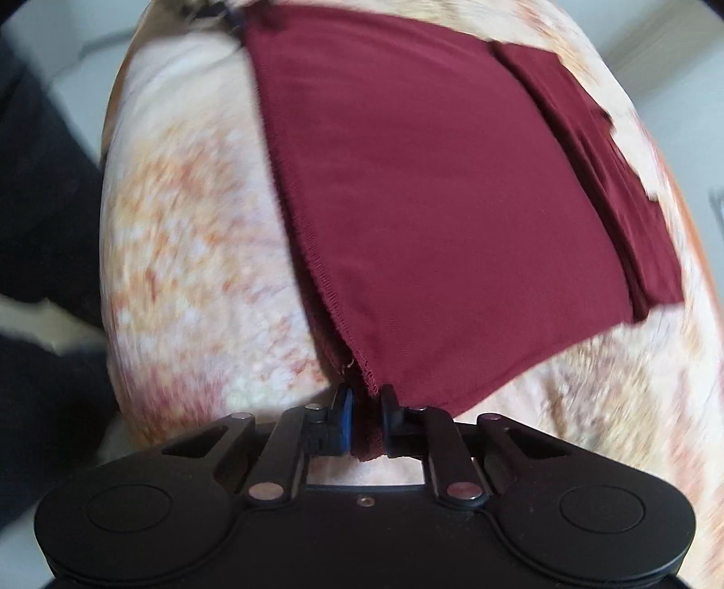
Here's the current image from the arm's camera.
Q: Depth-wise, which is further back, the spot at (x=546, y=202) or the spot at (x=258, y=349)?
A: The spot at (x=546, y=202), it's more distant.
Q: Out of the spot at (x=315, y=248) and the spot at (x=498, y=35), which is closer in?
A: I'd say the spot at (x=315, y=248).
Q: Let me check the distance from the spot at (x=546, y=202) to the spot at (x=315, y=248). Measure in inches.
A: Best guess: 8.8 inches.
